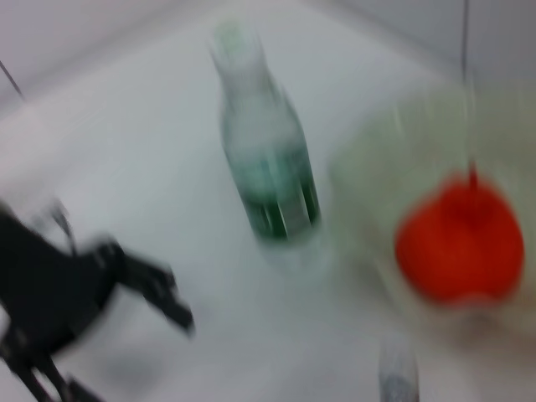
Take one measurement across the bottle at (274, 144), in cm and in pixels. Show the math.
Physical size ≈ 5.7 cm
Opposite edges: (226, 155), (304, 138)
Size in the image = √((304 - 226)² + (155 - 138)²) = 80 px
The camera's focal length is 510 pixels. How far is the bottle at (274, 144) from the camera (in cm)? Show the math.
Depth = focal length · physical size / size in the image = 510 · 5.7 / 80 = 36.3 cm
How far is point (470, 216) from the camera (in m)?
0.35
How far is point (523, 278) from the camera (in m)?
0.38
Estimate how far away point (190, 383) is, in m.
0.38
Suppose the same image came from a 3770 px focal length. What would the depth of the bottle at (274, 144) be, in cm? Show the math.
Depth = focal length · physical size / size in the image = 3770 · 5.7 / 80 = 268.6 cm
